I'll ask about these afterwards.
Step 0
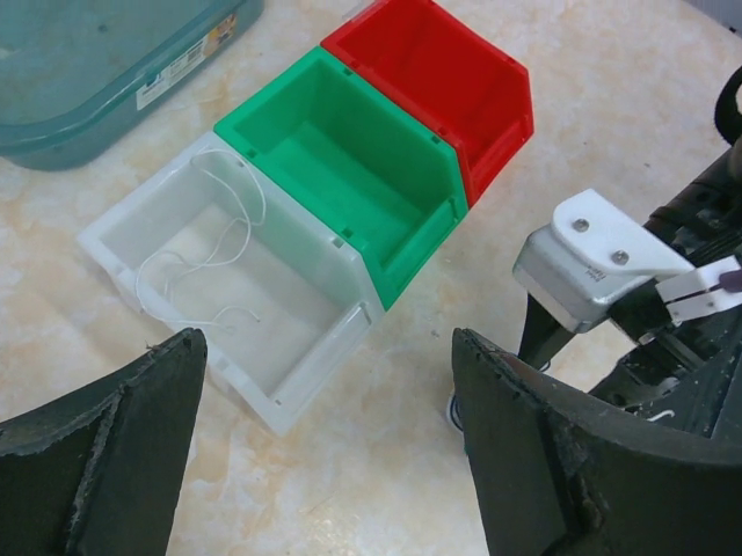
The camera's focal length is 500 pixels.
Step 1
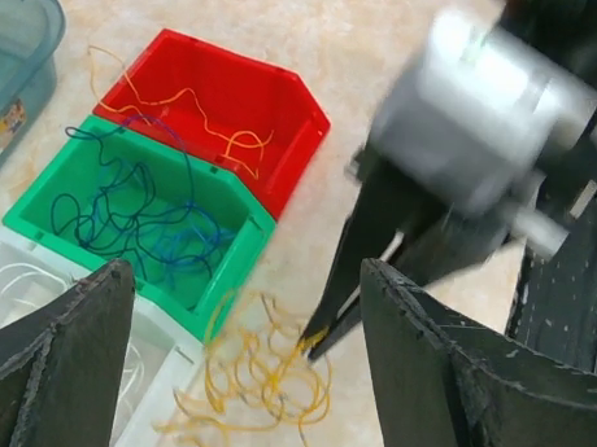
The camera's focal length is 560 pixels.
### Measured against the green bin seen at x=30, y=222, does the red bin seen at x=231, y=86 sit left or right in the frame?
right

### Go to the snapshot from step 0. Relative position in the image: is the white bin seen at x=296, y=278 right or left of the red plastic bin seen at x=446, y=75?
left

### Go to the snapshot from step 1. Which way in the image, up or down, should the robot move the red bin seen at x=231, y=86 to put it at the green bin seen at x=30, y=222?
down

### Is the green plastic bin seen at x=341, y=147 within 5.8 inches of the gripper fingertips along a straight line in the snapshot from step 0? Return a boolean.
false

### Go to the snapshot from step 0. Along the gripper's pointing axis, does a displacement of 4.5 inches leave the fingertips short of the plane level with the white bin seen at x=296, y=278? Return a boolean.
true

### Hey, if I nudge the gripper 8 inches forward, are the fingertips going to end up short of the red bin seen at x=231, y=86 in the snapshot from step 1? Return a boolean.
true

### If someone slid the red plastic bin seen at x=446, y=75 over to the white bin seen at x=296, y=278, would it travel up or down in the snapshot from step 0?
down

